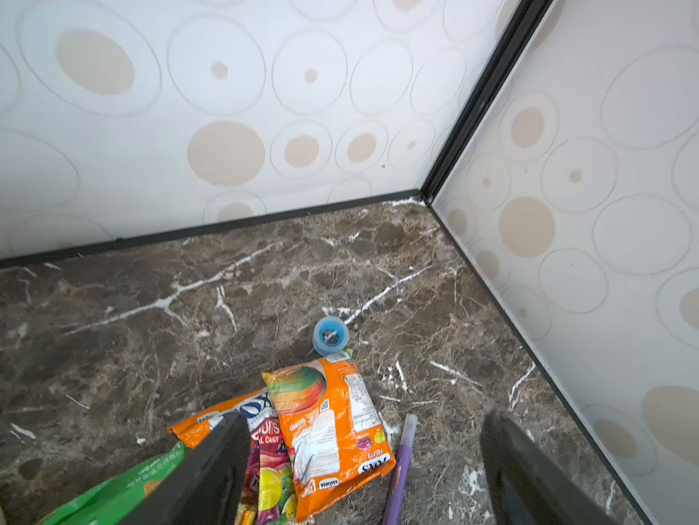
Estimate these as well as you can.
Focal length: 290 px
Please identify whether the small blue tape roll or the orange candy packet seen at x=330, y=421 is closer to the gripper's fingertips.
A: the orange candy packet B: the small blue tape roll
A: the orange candy packet
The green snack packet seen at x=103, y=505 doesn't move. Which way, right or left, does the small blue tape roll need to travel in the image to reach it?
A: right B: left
B: left
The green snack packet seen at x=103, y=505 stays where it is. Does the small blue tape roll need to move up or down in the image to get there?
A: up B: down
B: down
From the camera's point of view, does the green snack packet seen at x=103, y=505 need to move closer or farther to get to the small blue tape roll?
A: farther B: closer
A: farther
